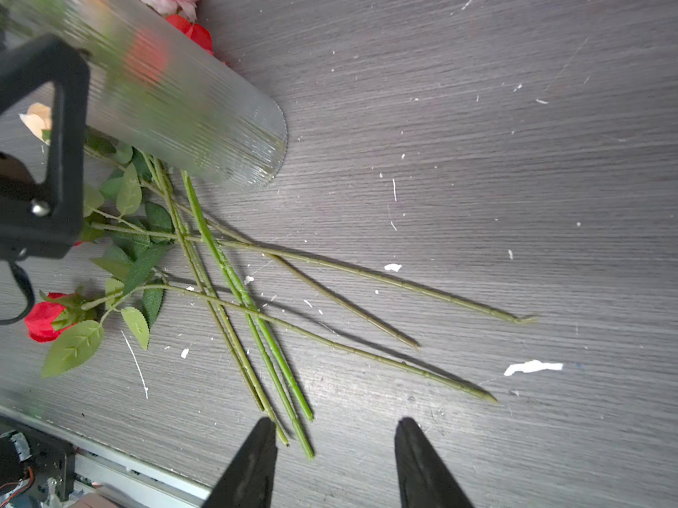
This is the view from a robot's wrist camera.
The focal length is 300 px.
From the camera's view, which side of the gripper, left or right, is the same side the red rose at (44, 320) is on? Left
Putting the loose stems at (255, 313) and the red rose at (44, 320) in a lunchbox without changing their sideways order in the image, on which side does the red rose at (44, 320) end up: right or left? Left
